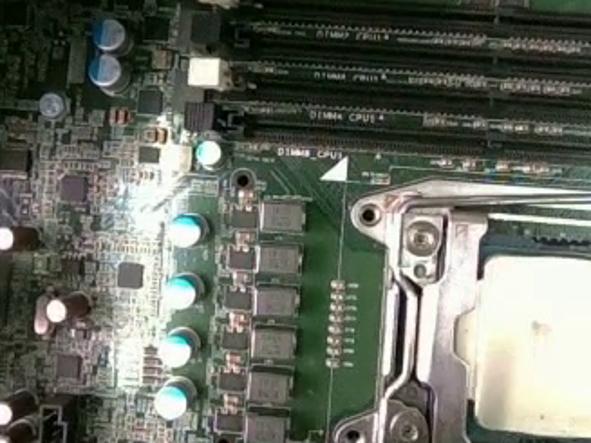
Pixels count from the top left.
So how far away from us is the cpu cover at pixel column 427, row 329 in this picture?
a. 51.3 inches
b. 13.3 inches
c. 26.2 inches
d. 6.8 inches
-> d
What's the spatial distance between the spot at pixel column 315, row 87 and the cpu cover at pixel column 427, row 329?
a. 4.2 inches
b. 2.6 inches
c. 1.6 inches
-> b
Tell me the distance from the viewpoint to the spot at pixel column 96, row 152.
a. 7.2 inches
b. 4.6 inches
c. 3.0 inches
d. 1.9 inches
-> a
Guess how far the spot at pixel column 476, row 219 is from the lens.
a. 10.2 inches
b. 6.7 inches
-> b
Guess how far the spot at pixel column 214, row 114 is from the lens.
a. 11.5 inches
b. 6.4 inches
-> b
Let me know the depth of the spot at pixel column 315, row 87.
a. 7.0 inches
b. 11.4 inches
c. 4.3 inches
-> a
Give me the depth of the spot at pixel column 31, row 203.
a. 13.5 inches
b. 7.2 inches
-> b
